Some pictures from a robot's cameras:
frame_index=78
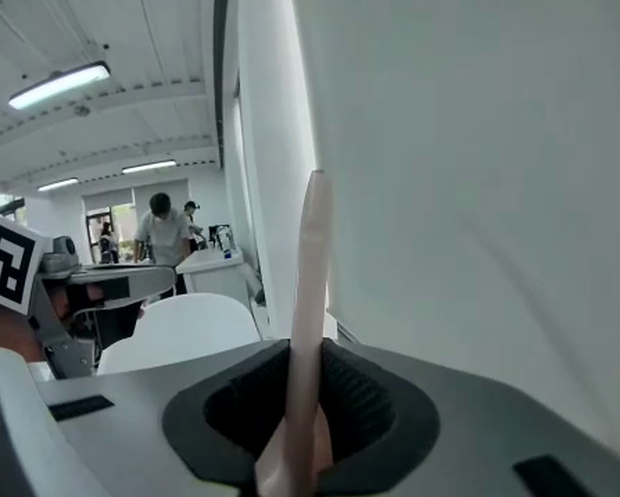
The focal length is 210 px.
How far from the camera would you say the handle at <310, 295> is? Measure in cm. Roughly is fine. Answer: 10
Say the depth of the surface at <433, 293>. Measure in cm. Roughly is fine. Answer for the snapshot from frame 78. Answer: 31
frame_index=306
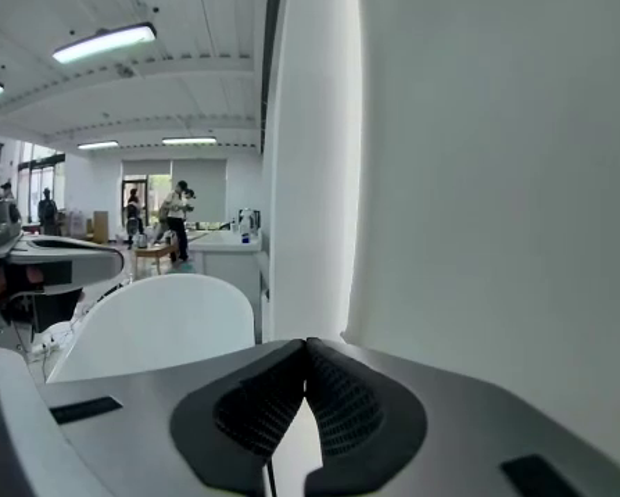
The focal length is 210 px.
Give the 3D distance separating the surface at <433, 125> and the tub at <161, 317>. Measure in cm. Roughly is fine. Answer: 117
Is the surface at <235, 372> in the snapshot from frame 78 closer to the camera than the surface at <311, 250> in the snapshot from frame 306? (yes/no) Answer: yes
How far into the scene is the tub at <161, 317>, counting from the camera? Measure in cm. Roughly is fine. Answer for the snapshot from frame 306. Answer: 85
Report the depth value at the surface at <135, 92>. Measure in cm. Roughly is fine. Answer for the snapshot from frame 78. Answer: 182
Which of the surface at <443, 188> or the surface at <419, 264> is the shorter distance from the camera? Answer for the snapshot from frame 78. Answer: surface at <443, 188>
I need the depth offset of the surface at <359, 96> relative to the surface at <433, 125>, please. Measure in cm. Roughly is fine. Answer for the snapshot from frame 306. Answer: 18
